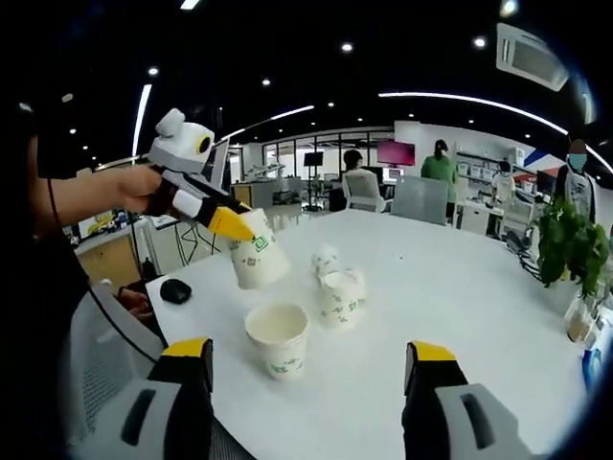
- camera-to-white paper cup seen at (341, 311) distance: 31.0 centimeters
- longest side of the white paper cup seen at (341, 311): 9.5 centimeters
